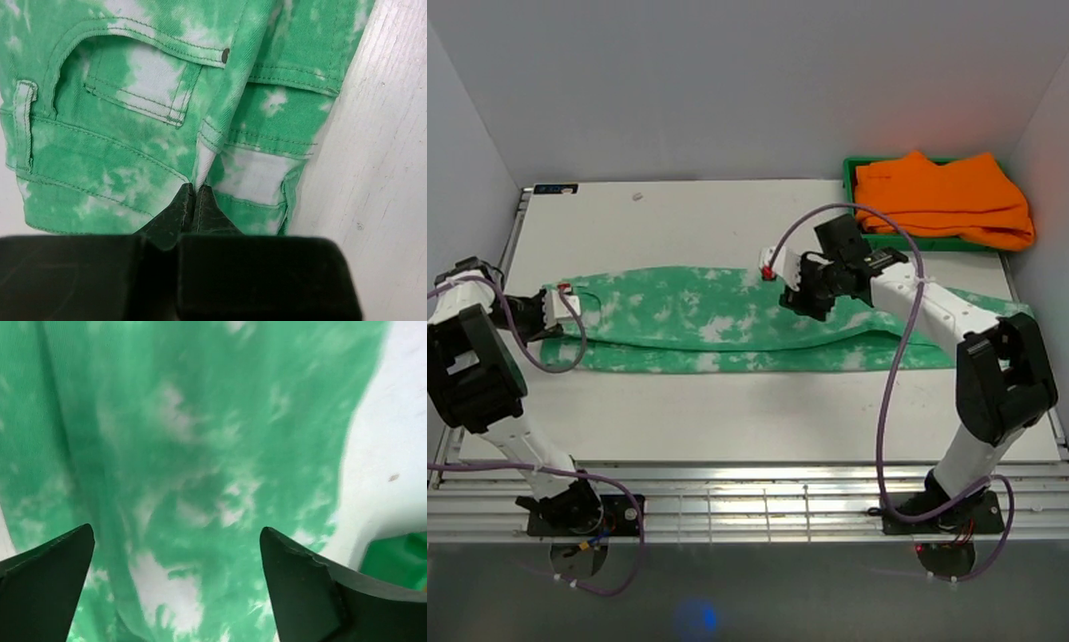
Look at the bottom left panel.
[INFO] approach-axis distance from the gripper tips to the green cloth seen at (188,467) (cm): 6
